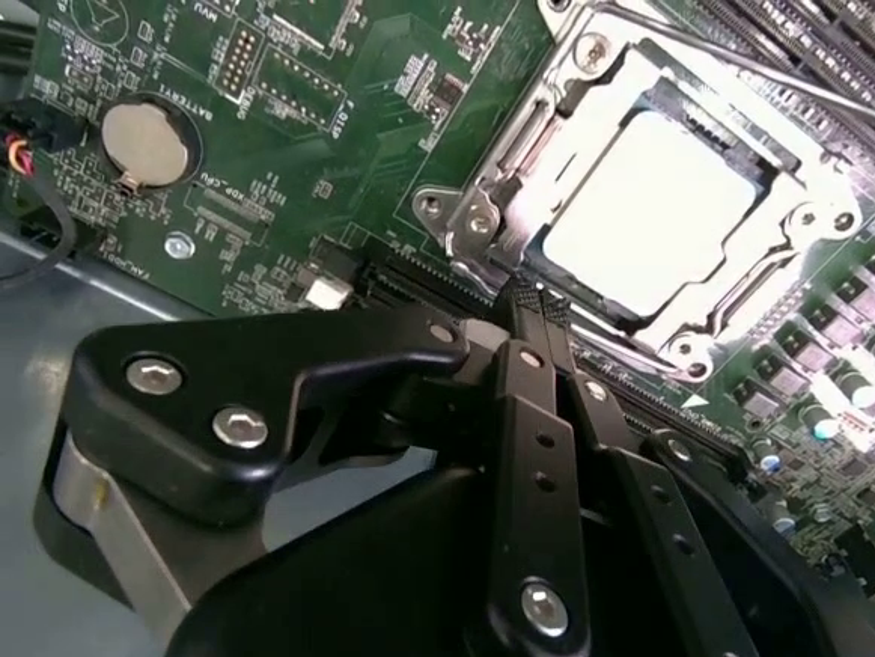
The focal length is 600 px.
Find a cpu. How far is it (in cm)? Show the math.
Position in the image: (649, 210)
Edge pixels: (600, 292), (707, 147)
Size in the image = sqrt((707 - 600)**2 + (292 - 147)**2) = 180 px
Physical size ~ 4.3 cm
Distance from the camera = focal length * physical size / size in the image = 600 * 4.3 / 180 = 14.3 cm
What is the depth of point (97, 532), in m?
0.073
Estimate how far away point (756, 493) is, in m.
0.193
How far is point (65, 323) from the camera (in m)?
0.162
